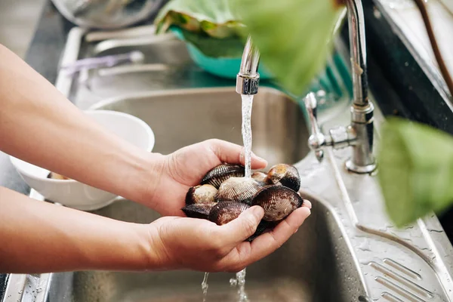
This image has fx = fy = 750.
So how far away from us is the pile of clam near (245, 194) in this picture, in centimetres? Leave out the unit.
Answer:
85.1
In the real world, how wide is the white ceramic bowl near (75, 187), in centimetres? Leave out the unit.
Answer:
15.5
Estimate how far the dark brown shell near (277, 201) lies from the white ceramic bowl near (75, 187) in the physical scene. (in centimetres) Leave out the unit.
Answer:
25.1
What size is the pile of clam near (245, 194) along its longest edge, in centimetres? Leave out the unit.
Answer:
12.7
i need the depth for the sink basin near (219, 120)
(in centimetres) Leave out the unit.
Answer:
116.9
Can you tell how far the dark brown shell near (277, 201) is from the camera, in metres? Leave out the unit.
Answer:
0.811
